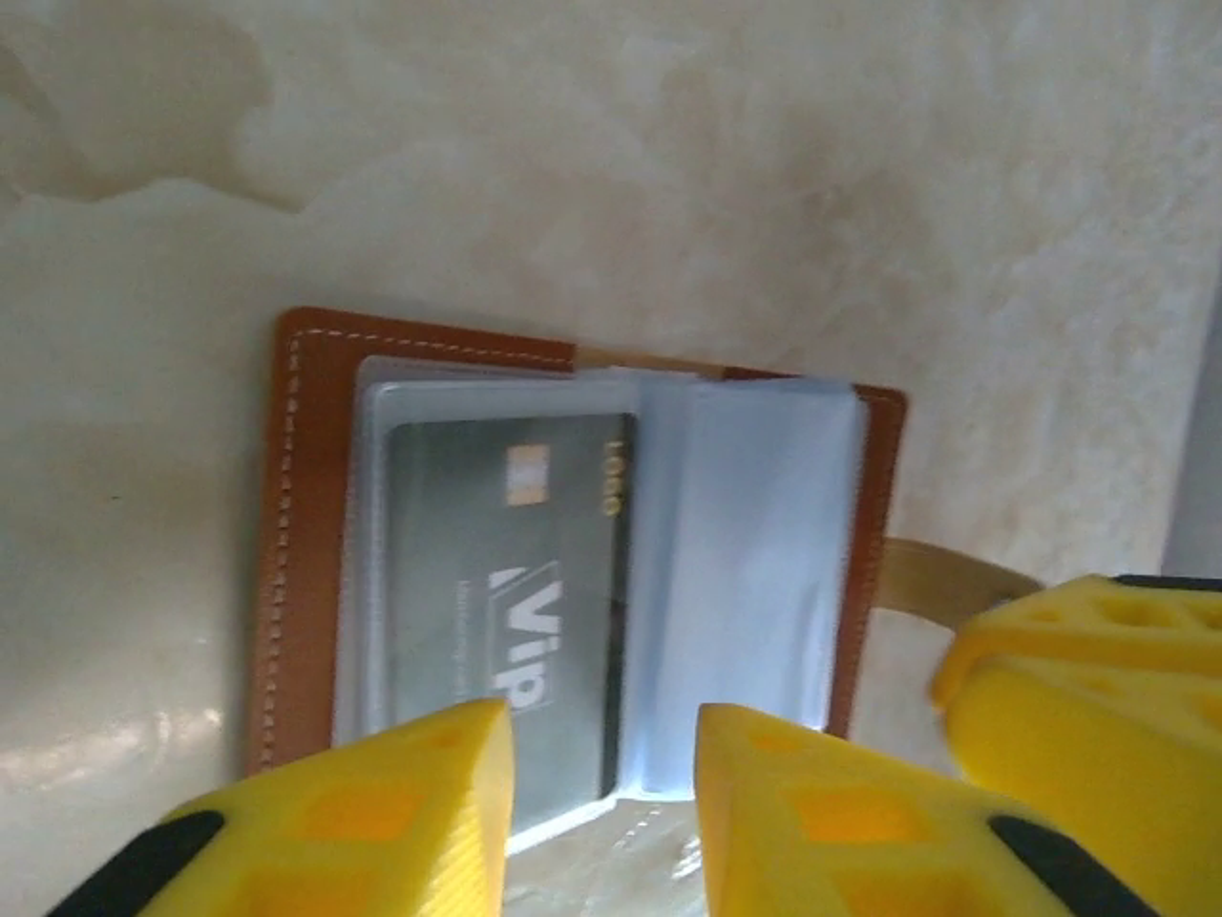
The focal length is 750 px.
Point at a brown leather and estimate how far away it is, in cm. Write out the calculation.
Position in the image: (944, 587)
Edges: (945, 624), (966, 557)
Apparent size = sqrt((966 - 945)^2 + (624 - 557)^2) = 70 px
True size ≈ 1.9 cm
Distance = focal length * true size / apparent size = 750 * 1.9 / 70 = 20.4 cm
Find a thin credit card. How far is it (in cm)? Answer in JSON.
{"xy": [506, 511], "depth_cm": 13.6}
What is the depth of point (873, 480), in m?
0.201
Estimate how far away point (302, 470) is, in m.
0.114
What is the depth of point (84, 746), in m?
0.109
